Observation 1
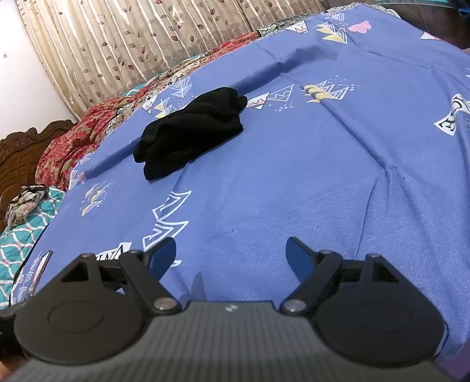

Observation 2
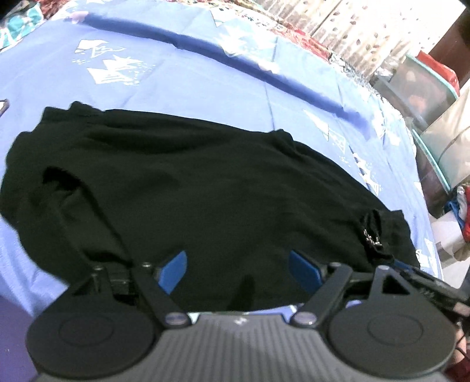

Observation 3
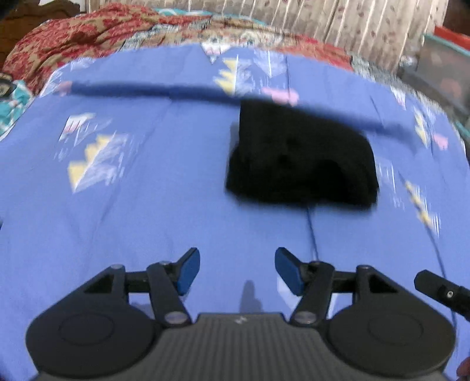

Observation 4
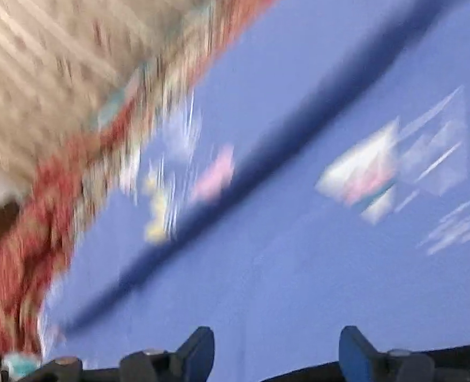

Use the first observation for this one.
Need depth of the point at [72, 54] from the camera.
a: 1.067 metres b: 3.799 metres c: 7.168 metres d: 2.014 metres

a

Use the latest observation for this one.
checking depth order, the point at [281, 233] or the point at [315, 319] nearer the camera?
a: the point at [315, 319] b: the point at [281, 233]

a

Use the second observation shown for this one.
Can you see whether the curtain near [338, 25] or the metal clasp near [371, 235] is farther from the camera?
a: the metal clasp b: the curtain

b

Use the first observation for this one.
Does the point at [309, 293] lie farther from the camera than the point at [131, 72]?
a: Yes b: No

b

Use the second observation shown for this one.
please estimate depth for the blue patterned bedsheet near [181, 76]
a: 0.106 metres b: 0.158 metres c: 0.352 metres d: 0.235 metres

c

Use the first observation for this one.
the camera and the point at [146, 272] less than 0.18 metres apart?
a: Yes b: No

a

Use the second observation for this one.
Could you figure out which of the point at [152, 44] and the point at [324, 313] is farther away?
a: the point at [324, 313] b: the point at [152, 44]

b

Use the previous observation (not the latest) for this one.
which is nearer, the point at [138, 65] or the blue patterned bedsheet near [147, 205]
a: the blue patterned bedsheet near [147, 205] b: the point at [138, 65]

a

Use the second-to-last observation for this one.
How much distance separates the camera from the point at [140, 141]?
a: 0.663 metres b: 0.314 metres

b

